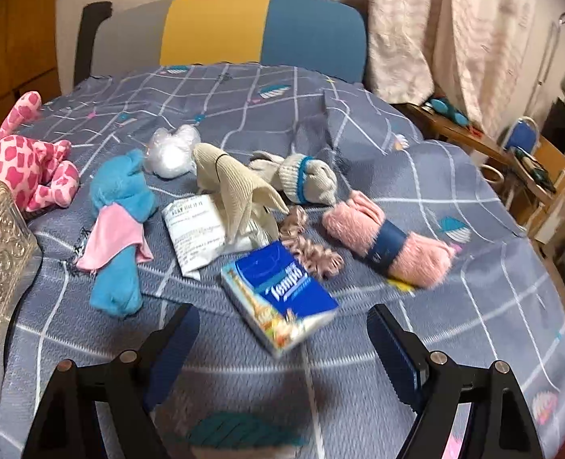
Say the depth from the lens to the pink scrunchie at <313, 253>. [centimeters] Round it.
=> The pink scrunchie at <313, 253> is at a depth of 21 centimeters.
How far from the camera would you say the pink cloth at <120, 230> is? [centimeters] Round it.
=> From the viewpoint of this photo, the pink cloth at <120, 230> is 16 centimeters away.
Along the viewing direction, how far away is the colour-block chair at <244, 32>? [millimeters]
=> From where the picture was taken, the colour-block chair at <244, 32> is about 648 millimeters away.
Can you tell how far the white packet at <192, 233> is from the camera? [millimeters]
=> Measured from the camera, the white packet at <192, 233> is 188 millimeters away.
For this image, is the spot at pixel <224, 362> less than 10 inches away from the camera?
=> Yes.
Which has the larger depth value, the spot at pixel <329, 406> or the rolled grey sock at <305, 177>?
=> Between the spot at pixel <329, 406> and the rolled grey sock at <305, 177>, the one lying at greater depth is the rolled grey sock at <305, 177>.
